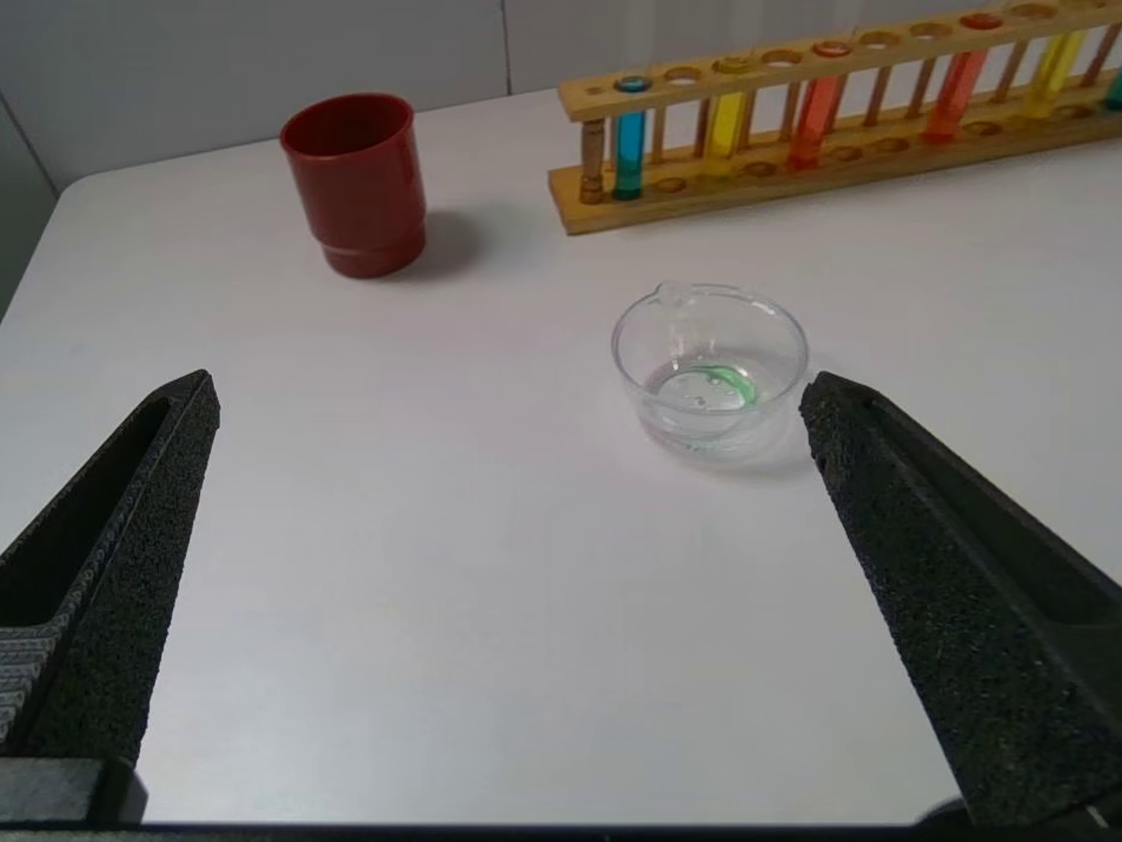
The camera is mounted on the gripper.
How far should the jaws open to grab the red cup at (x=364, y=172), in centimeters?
7.3 centimeters
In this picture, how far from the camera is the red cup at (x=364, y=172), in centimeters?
43.6 centimeters
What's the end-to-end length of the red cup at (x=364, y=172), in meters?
0.114 meters
